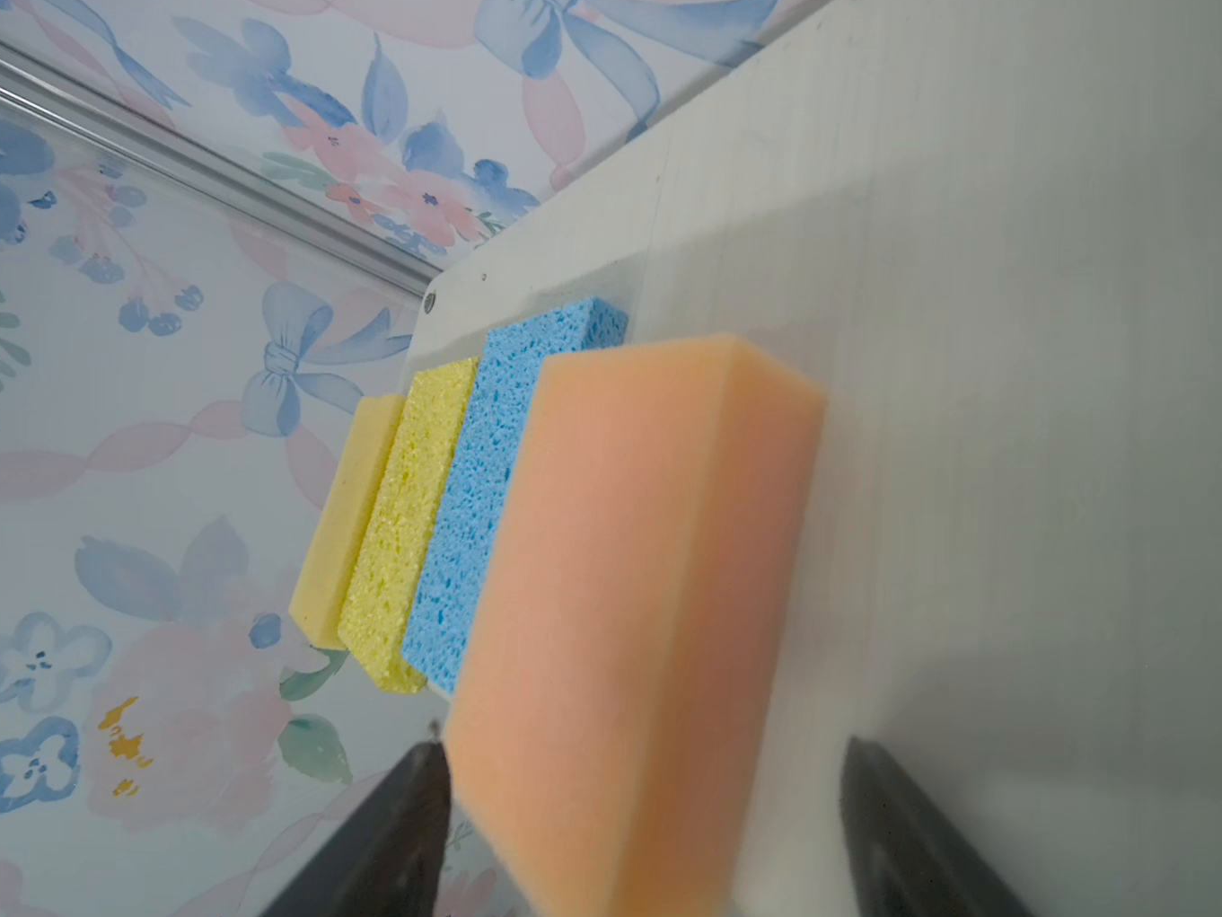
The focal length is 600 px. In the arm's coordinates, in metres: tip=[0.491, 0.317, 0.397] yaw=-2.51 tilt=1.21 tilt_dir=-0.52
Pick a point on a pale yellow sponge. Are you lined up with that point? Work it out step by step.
Pale yellow sponge: pixel (334, 550)
Where the gripper would land if lowered vertically: (703, 781)
Error right in the picture ≈ -0.232 m
Error up in the picture ≈ 0.106 m
Picture right, in the arm's axes = (cos(yaw), sin(yaw)) = (cos(-2.51), sin(-2.51)) = (-0.807, -0.590)
Picture up, in the arm's axes = (-sin(yaw), cos(yaw)) = (0.590, -0.807)
Move = error right * picture right + error up * picture up = -0.232 * (-0.807, -0.590) + 0.106 * (0.590, -0.807) = (0.250, 0.051) m
Goal = tip + move = (0.491, 0.317) + (0.250, 0.051) = (0.741, 0.368) m
Distance to move = sqrt(0.250^2 + 0.051^2) = 0.255 m
Lined up (within 0.02 m)? 0.255 >= 0.02, so no
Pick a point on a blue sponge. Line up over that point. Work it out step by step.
Blue sponge: pixel (585, 325)
Where the gripper would land if lowered vertically: (703, 781)
Error right in the picture ≈ -0.037 m
Error up in the picture ≈ 0.117 m
Picture right, in the arm's axes = (cos(yaw), sin(yaw)) = (cos(-2.51), sin(-2.51)) = (-0.807, -0.590)
Picture up, in the arm's axes = (-sin(yaw), cos(yaw)) = (0.590, -0.807)
Move = error right * picture right + error up * picture up = -0.037 * (-0.807, -0.590) + 0.117 * (0.590, -0.807) = (0.099, -0.073) m
Goal = tip + move = (0.491, 0.317) + (0.099, -0.073) = (0.590, 0.244) m
Distance to move = sqrt(0.099^2 + (-0.073)^2) = 0.123 m
Already lined up (within 0.02 m)? 0.123 >= 0.02, so no
